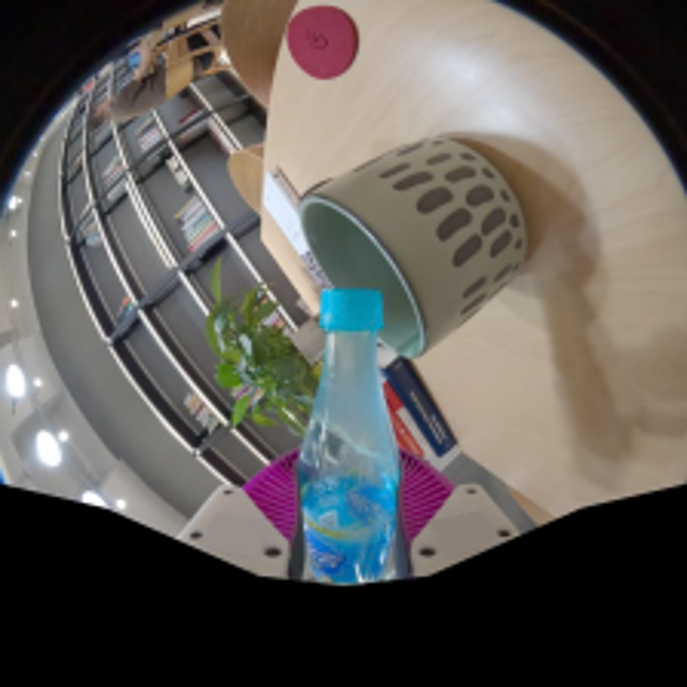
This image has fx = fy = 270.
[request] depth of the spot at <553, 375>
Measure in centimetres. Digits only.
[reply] 15.8
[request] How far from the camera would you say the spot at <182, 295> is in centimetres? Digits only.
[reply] 176.7
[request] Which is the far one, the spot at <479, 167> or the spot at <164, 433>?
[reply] spot at <164, 433>
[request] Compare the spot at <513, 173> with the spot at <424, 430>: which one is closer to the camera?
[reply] spot at <513, 173>
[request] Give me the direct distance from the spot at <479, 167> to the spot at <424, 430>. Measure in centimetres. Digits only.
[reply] 47.0
